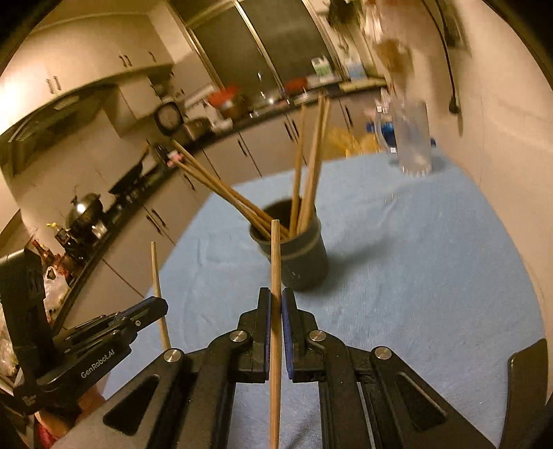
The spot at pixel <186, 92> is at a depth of 1.61m.
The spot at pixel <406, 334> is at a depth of 0.18m.
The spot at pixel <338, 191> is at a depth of 0.42m.
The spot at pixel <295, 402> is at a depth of 0.17m.
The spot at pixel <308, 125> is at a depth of 1.25m.
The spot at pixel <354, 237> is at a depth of 0.31m.
